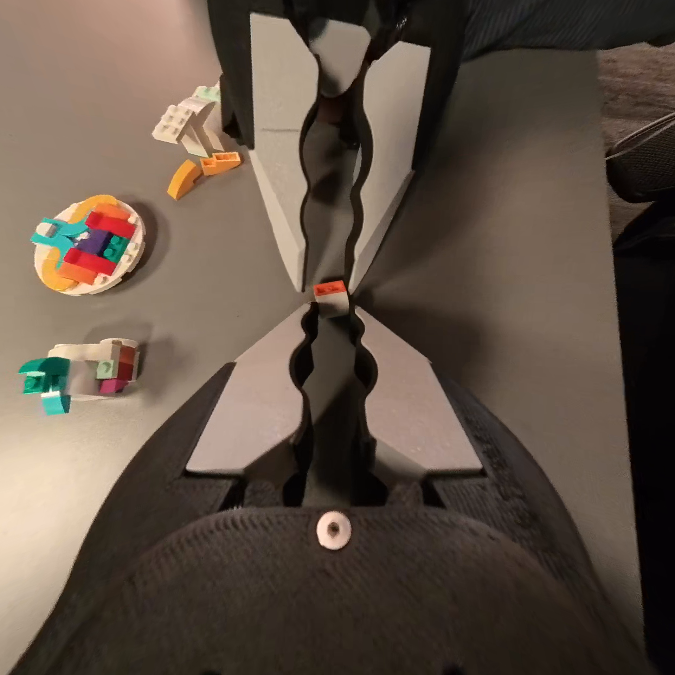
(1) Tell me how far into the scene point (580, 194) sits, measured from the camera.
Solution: 0.167 metres.
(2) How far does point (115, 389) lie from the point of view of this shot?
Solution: 0.138 metres.
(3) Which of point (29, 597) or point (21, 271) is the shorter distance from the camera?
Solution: Point (29, 597).
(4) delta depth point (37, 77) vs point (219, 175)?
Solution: 0.039 metres.
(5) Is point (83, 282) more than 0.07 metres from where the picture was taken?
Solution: Yep.
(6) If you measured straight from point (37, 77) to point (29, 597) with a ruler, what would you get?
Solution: 0.355 metres.
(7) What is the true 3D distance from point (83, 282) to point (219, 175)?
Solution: 0.104 metres.
